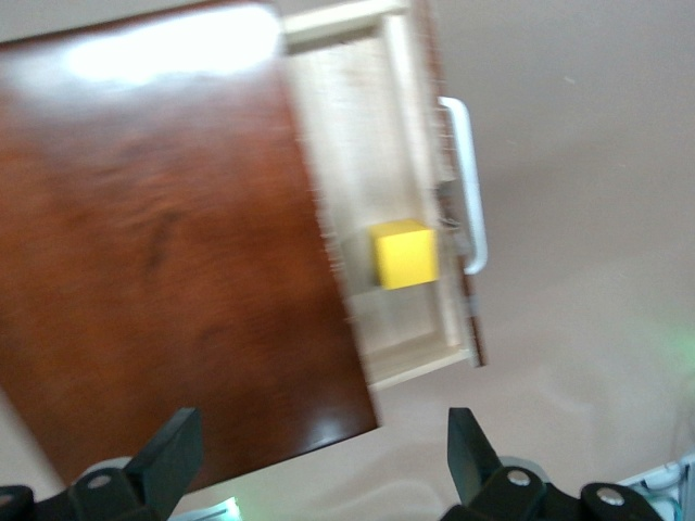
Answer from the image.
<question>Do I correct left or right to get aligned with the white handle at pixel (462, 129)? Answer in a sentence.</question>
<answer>To line up with the white handle at pixel (462, 129), the gripper must shift right.</answer>
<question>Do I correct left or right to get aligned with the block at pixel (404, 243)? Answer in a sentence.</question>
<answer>To line up with the block at pixel (404, 243), the gripper must shift right.</answer>
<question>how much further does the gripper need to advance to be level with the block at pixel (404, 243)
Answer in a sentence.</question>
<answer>Along the tool axis, the block at pixel (404, 243) sits beyond the tool tip by 0.215 m.</answer>
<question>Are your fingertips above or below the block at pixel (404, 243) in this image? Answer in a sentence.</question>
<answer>The fingertips appear below the block at pixel (404, 243) in the image.</answer>
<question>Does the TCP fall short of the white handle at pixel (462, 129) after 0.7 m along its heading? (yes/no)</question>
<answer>No.</answer>
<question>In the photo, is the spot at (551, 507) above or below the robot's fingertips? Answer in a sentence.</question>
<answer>In the photo, the spot at (551, 507) is below the robot's fingertips.</answer>
